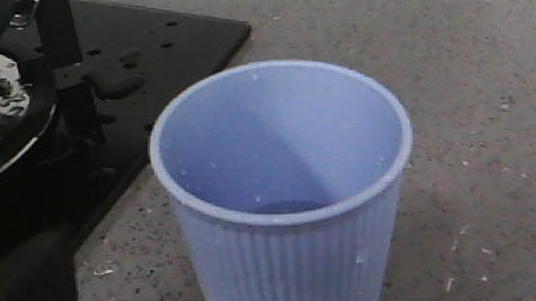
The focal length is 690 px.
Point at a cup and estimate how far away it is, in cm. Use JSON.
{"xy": [279, 156], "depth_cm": 27.1}
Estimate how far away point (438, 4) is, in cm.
51.9
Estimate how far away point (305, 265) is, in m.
0.202
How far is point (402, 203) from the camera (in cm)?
35.0
